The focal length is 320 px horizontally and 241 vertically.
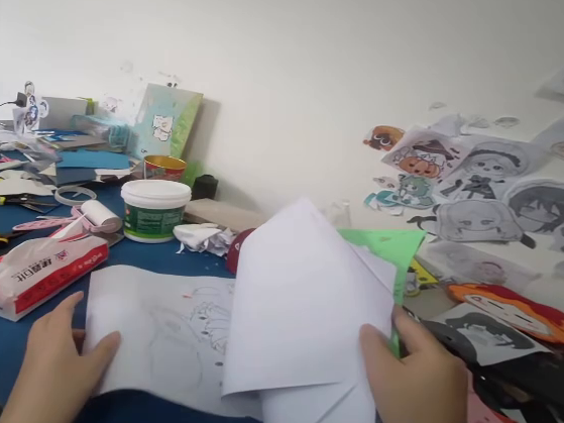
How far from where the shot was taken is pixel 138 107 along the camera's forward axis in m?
0.873

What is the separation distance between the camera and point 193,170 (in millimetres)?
867

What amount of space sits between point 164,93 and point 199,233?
58.3 centimetres

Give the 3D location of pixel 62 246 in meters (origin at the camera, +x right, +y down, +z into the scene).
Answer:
(-0.290, 0.069, 0.399)

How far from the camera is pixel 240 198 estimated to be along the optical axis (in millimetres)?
864

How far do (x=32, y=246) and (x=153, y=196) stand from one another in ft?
0.726

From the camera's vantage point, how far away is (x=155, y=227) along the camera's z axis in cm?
55.6

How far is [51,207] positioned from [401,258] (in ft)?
2.012

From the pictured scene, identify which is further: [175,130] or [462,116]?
[175,130]

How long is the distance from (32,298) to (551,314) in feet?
2.514

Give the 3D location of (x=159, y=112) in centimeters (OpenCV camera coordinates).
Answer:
(-34.6, -37.1, 83.0)

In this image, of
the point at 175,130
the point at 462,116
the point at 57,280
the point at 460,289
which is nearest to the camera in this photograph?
the point at 57,280

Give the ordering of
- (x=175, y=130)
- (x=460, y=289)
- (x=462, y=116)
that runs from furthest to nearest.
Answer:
(x=175, y=130) > (x=460, y=289) > (x=462, y=116)

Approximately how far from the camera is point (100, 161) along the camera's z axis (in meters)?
0.759

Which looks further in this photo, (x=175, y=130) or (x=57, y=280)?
(x=175, y=130)

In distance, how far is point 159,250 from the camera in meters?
0.560

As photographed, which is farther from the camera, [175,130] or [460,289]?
[175,130]

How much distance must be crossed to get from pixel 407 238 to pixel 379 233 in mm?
37

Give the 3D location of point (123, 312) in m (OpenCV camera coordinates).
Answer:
(-0.182, 0.153, 0.378)

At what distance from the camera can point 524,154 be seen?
64.4 centimetres

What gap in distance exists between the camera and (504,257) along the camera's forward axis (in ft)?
2.409

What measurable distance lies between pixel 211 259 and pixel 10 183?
494 mm

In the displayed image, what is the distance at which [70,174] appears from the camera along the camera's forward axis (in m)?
0.682
